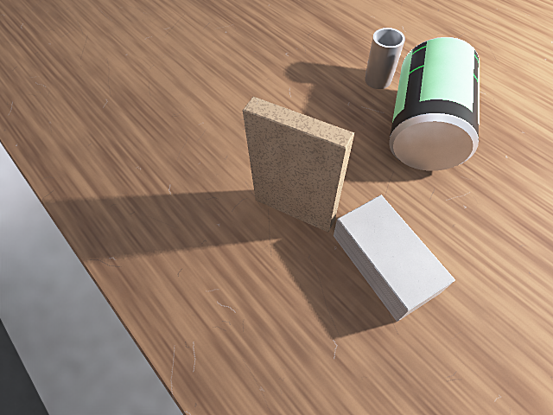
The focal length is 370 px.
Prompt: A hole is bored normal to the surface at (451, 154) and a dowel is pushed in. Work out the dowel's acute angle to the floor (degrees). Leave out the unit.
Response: 0

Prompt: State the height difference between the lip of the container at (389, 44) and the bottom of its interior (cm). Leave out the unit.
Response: 5.2

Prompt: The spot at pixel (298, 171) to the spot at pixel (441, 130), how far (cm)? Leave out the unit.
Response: 13.2

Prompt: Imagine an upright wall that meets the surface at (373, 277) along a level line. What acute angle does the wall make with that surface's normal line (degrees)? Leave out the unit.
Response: 90

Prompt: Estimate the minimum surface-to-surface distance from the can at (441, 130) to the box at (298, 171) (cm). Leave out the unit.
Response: 8.1

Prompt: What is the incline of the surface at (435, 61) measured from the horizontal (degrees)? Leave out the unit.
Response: 19

